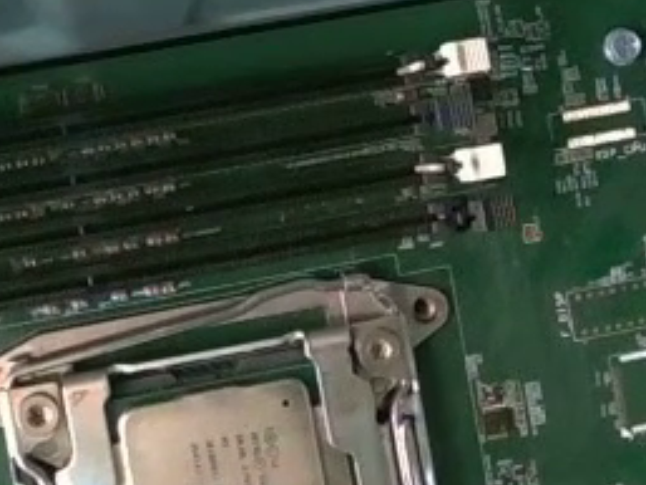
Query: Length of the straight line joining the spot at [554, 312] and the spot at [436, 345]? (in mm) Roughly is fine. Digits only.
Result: 26
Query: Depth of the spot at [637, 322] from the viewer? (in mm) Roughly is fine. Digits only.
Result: 222
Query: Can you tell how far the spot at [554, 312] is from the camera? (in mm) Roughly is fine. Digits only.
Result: 219
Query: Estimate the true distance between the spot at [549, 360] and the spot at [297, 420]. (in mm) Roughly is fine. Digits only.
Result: 56
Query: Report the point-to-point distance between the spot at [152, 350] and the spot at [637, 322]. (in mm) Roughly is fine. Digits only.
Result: 102
